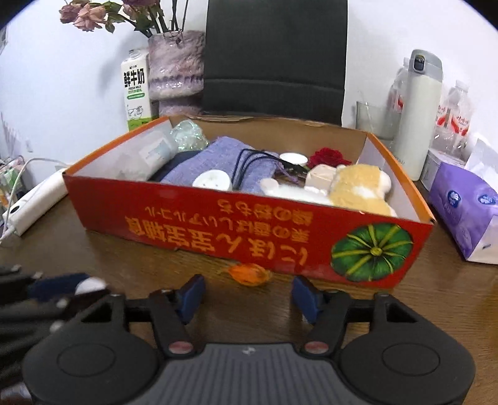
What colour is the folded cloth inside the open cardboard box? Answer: The folded cloth is a greyish purple-blue.
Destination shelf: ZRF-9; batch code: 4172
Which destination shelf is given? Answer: The destination shelf is ZRF-9.
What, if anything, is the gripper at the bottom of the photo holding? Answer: The gripper isn't holding anything.
What is the depth value of the orange bud at (250, 273)? (in metres) Answer: 0.163 metres
So how long's the orange bud at (250, 273)? (in metres) Answer: 0.032 metres
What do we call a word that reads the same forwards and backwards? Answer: It is called a palindrome.
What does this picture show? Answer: An open cardboard box filled with assorted small items sits on a dark wooden table, with a vase of flowers, bottles and a tissue pack behind it and black gripper parts in the foreground.
